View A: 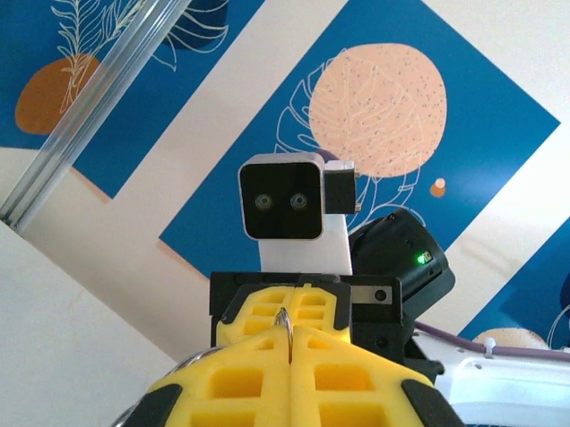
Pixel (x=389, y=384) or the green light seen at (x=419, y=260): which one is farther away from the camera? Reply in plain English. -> Out of pixel (x=389, y=384) and the green light seen at (x=419, y=260), the one further from the camera is the green light seen at (x=419, y=260).
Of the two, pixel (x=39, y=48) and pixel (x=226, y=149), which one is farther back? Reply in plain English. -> In terms of distance to the camera, between pixel (x=39, y=48) and pixel (x=226, y=149) the larger belongs to pixel (x=226, y=149).
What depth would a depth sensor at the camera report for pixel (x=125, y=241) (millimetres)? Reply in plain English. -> In this image, the depth of pixel (x=125, y=241) is roughly 663 millimetres.
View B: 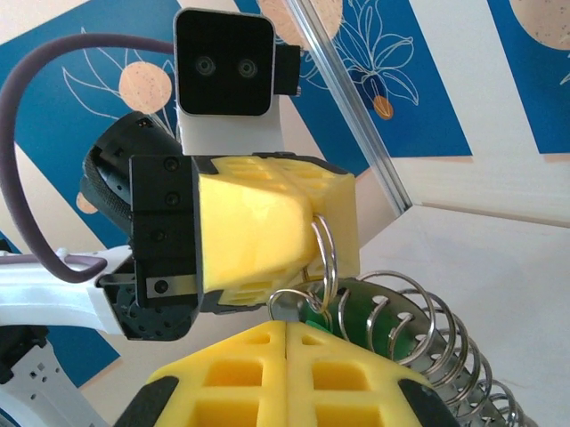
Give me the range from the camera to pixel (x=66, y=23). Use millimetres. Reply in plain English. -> In camera coordinates, pixel (x=66, y=23) has a depth of 653 millimetres.
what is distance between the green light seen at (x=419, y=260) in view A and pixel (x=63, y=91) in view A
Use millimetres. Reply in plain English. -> The direct distance between the green light seen at (x=419, y=260) in view A and pixel (x=63, y=91) in view A works out to 602 millimetres.
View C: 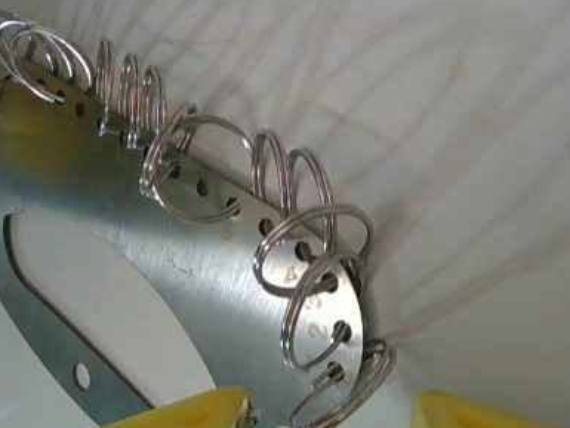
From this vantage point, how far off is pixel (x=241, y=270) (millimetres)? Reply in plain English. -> Pixel (x=241, y=270) lies at roughly 130 millimetres from the camera.
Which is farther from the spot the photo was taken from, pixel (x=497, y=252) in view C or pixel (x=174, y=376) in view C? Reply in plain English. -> Between pixel (x=497, y=252) in view C and pixel (x=174, y=376) in view C, the more distant from the lens is pixel (x=174, y=376) in view C.
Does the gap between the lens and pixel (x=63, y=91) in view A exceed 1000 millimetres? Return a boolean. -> false
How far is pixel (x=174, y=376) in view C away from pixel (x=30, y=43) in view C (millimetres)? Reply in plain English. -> The distance from pixel (x=174, y=376) in view C to pixel (x=30, y=43) in view C is 109 millimetres.
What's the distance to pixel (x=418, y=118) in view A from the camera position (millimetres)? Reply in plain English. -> From where the picture was taken, pixel (x=418, y=118) in view A is about 609 millimetres away.
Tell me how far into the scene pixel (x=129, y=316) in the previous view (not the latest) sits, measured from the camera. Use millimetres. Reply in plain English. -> Pixel (x=129, y=316) in the previous view (not the latest) is at a depth of 256 millimetres.
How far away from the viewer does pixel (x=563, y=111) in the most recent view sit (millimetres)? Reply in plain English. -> In camera coordinates, pixel (x=563, y=111) in the most recent view has a depth of 88 millimetres.
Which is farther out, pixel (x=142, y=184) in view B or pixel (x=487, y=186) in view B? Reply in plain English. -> Comparing pixel (x=487, y=186) in view B and pixel (x=142, y=184) in view B, the more distant object is pixel (x=487, y=186) in view B.
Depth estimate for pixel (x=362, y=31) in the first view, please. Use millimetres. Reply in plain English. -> The camera depth at pixel (x=362, y=31) in the first view is 600 millimetres.
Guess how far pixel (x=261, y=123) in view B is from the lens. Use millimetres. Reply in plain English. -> Measured from the camera, pixel (x=261, y=123) in view B is 167 millimetres away.
